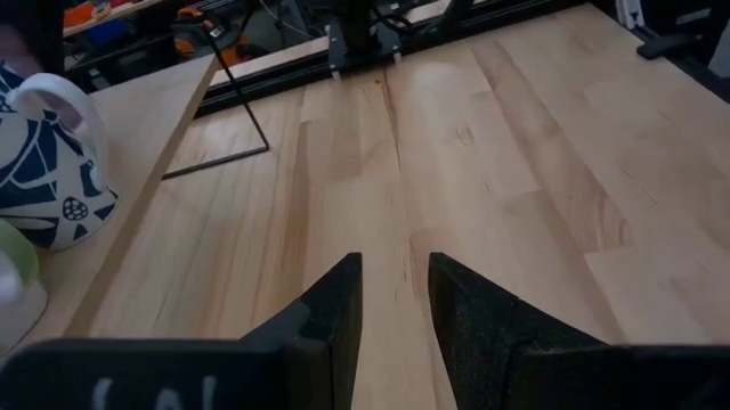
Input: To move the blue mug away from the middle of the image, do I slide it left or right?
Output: left
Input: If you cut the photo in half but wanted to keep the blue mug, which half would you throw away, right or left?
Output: right
